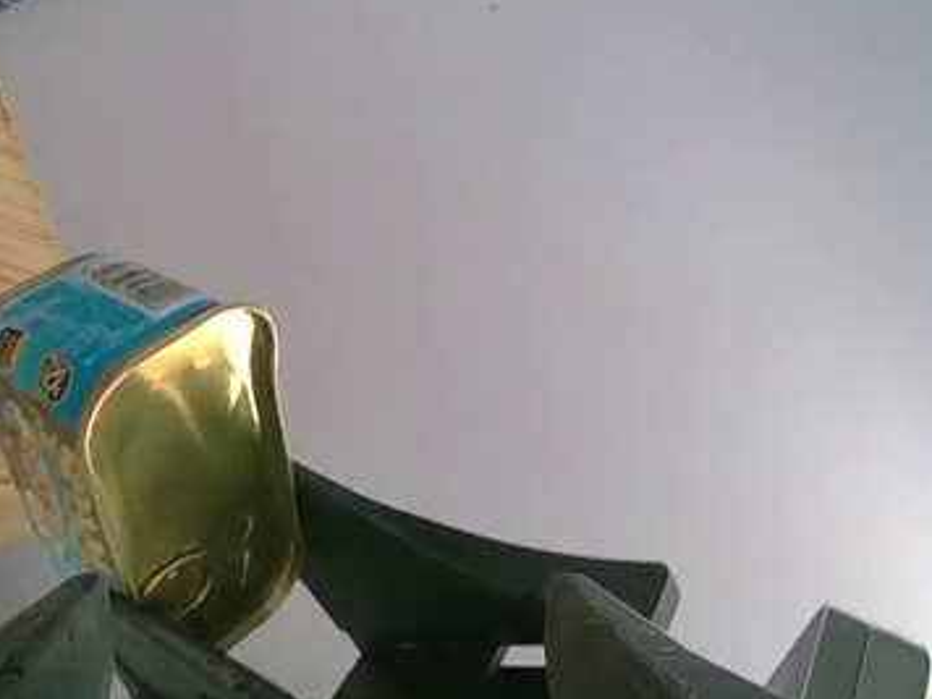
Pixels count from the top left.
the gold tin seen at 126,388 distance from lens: 0.208 meters.
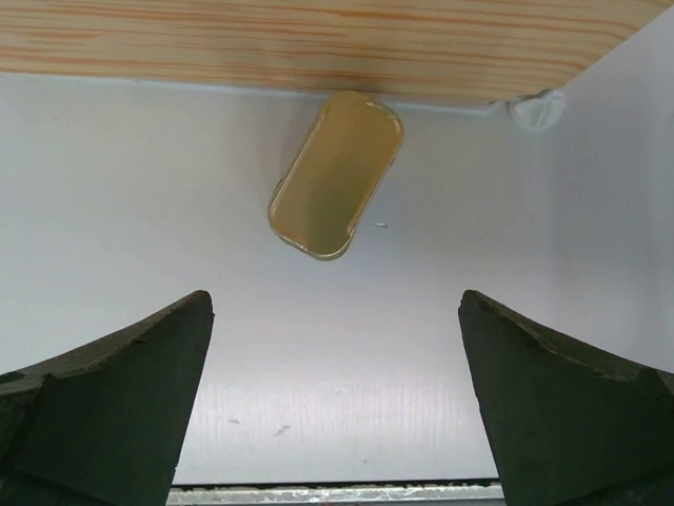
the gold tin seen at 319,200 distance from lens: 0.235 meters.
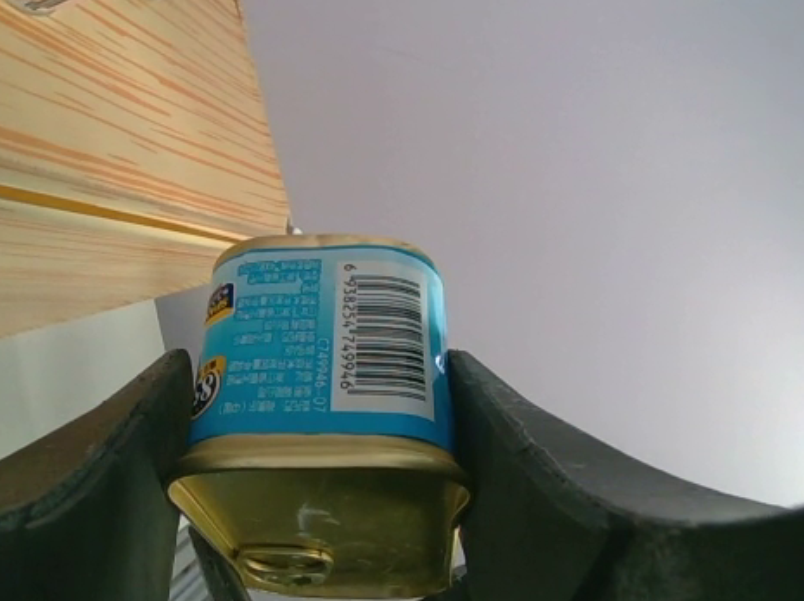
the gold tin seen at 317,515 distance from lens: 0.125 meters.
